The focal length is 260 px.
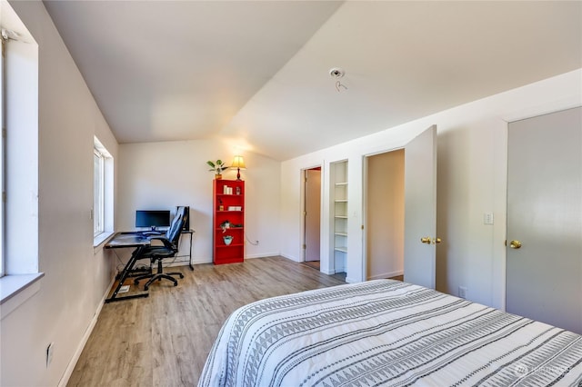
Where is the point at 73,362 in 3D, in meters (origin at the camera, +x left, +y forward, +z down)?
(1.58, 1.92, 1.23)

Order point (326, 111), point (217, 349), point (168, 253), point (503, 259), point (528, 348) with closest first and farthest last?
1. point (528, 348)
2. point (217, 349)
3. point (503, 259)
4. point (326, 111)
5. point (168, 253)

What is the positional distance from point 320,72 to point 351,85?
36 cm

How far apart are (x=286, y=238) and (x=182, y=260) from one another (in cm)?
220

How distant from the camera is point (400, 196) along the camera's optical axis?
4.40m

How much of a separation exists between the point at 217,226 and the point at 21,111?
13.5 feet

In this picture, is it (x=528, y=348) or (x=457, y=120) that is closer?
(x=528, y=348)

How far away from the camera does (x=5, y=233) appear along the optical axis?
1281 mm

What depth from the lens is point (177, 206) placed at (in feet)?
16.7

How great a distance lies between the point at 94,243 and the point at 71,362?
1.22 m

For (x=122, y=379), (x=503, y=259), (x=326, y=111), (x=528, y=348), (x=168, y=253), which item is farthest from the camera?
(x=168, y=253)

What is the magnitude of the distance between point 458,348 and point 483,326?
32cm

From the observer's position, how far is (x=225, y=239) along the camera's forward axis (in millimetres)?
5289

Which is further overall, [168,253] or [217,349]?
[168,253]

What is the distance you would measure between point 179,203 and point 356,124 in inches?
143

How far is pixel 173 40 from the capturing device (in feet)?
5.86

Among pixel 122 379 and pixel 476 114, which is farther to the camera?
pixel 476 114

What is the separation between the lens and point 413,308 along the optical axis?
149cm

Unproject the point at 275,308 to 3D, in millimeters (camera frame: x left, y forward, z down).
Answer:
(87, 1437, 625)

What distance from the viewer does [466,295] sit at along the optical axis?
2.57 meters

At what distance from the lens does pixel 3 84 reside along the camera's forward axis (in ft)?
4.18

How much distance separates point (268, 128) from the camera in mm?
4258

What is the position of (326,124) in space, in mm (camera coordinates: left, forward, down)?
(-483, 3643, -959)
